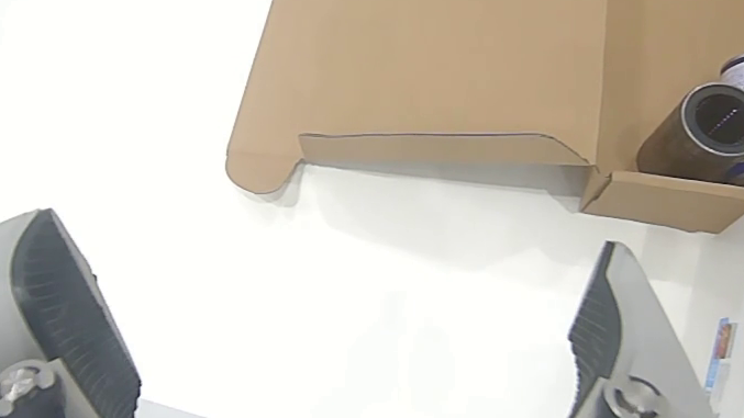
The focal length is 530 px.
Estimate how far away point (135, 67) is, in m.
0.47
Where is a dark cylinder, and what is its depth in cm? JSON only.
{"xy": [713, 127], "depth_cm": 32.7}
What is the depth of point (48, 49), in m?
0.49
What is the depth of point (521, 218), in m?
0.38
